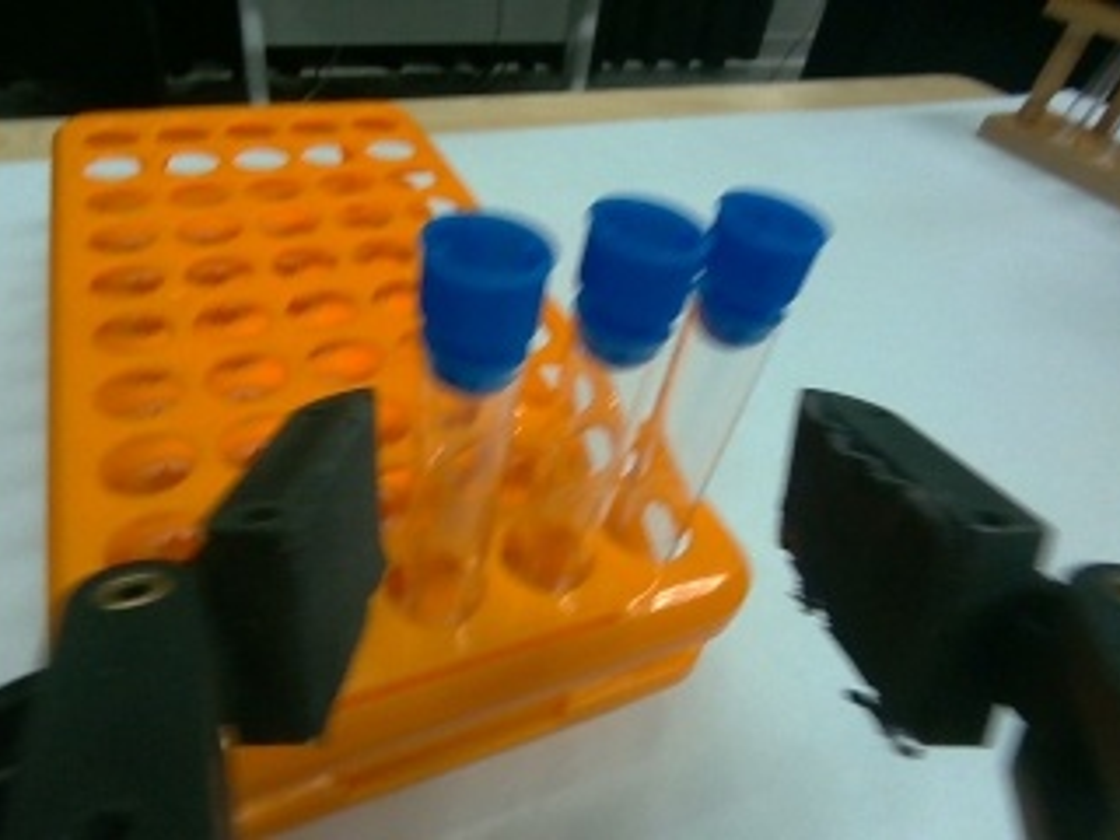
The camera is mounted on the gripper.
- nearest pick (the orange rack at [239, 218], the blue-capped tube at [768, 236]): the blue-capped tube
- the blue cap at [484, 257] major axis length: 0.9 inches
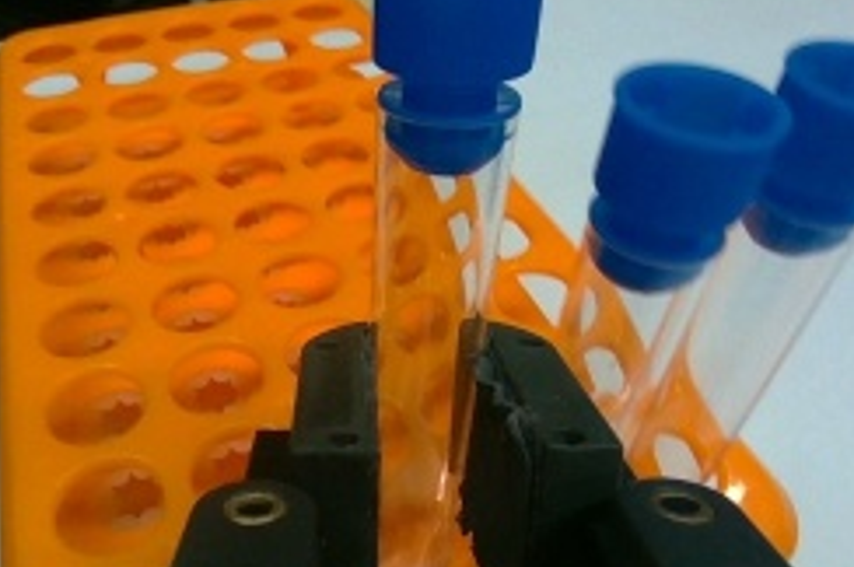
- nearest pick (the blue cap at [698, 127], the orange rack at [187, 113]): the blue cap
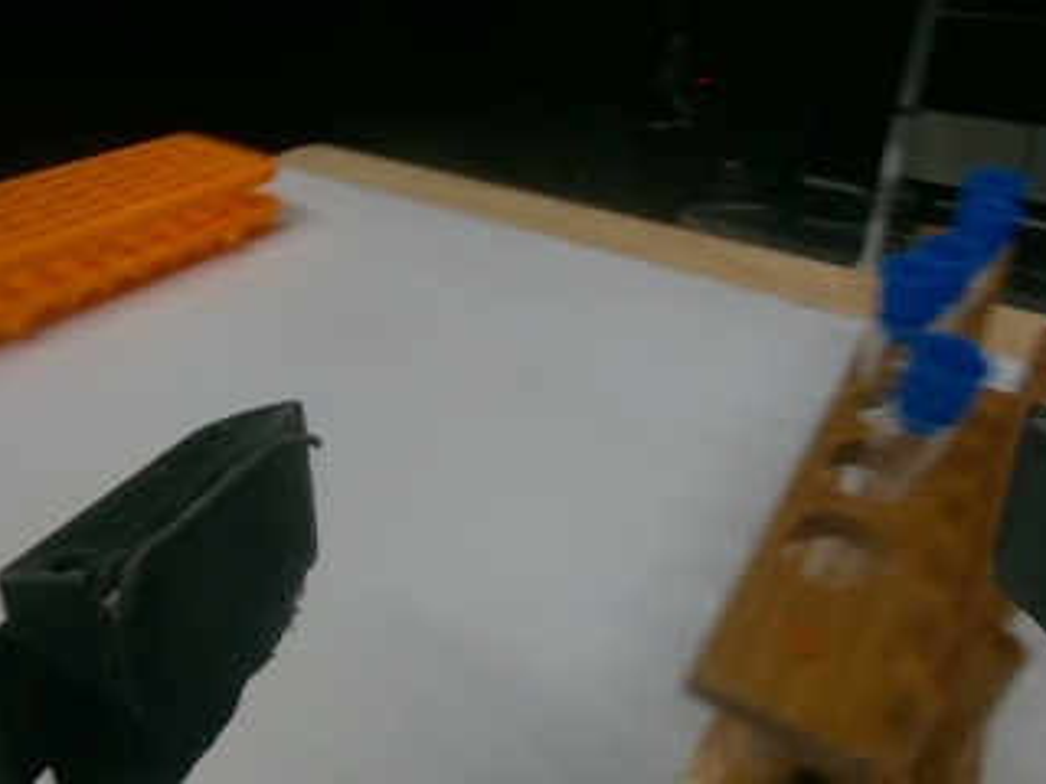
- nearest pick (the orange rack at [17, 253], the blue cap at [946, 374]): the blue cap
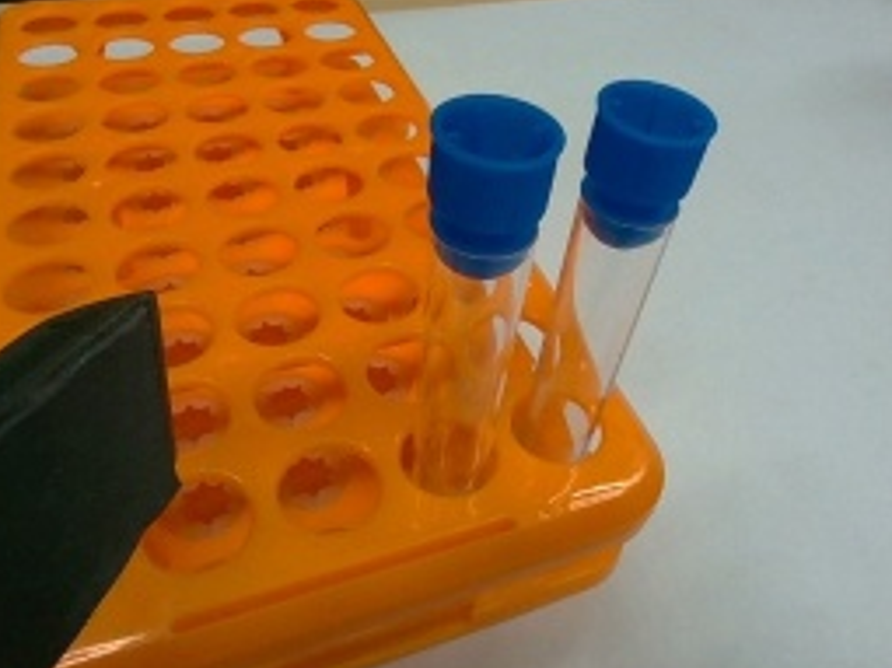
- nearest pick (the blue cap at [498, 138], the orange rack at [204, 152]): the blue cap
